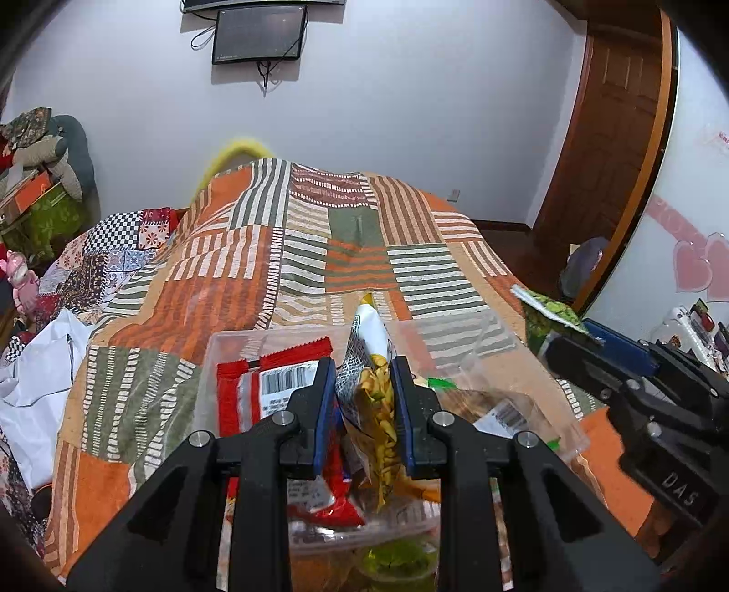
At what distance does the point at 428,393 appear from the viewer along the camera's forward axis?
0.09 metres

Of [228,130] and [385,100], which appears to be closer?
[228,130]

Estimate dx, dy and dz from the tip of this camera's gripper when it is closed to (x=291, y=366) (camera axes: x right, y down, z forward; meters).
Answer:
(-0.043, 0.007, 0.025)

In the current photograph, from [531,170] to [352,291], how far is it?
6.600ft

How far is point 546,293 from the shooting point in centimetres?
146.9

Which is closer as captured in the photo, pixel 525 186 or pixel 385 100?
pixel 385 100

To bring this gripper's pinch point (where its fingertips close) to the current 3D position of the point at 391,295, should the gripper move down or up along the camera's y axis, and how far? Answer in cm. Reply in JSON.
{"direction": "up", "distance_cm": 3.3}

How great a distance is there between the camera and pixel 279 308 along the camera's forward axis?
1.207 ft

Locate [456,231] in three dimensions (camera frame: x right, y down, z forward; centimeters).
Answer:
(19.4, -13.3, 56.2)

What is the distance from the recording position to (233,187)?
0.55 meters

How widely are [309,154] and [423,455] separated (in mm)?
1444

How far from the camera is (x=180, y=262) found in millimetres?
384

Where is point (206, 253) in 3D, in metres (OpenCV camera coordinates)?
(-0.253, -0.065, 0.392)

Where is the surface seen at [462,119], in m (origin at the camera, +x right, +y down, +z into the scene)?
(0.558, -1.010, 1.316)

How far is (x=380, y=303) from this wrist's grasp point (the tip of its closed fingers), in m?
0.28

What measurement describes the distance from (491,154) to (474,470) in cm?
192.3

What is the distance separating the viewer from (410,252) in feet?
1.68

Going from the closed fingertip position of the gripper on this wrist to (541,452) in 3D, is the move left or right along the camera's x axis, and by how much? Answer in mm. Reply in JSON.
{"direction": "right", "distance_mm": 49}

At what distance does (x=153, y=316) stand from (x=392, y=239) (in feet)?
1.43

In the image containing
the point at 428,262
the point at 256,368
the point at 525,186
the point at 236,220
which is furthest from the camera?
the point at 525,186

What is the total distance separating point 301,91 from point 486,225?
1.57m

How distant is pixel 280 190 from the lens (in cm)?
49.8

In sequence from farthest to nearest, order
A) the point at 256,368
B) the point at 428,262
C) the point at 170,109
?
the point at 170,109 → the point at 428,262 → the point at 256,368

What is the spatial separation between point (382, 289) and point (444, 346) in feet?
0.62

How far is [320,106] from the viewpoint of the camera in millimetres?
1105

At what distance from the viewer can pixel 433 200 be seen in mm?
631

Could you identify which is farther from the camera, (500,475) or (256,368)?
(256,368)
